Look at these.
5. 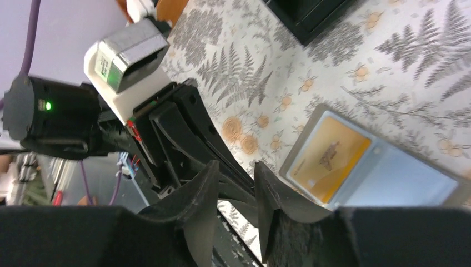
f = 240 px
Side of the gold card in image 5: right.
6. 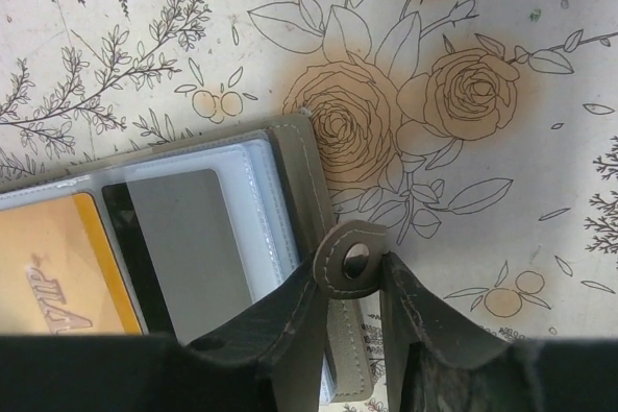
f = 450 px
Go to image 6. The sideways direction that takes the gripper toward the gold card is left.
